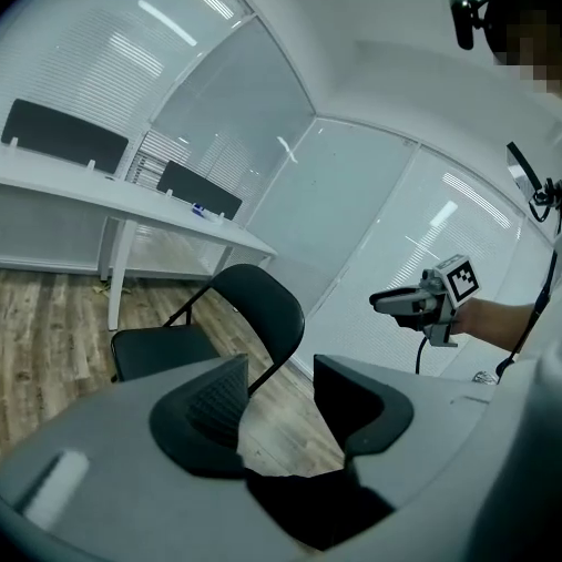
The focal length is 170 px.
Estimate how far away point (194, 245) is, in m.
1.561
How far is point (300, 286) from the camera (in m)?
1.488
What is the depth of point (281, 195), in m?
1.637
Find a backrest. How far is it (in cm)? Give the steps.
Location: (266, 305)
Opposite edges: (247, 320), (285, 289)
Apparent span = √((285 − 247)² + (320 − 289)²) = 49 px
True span ≈ 17.6 cm
Depth = focal length × true span / apparent span = 170 × 17.6 / 49 = 61.1 cm
